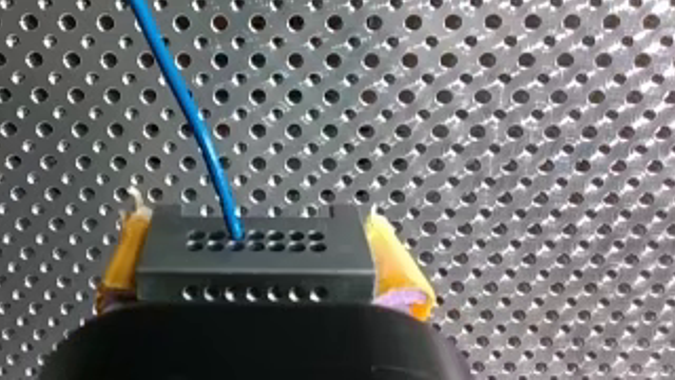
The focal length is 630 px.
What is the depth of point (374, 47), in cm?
33.4
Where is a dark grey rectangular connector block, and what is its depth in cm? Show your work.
Pixel: (298, 260)
Edges: (142, 254), (370, 254)
Span in pixels = 370 - 142 = 228 px
True span ≈ 3.9 cm
Distance from the camera = focal length × true span / span in pixels = 630 × 3.9 / 228 = 10.8 cm
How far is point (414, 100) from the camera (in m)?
0.345
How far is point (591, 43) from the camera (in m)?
0.331
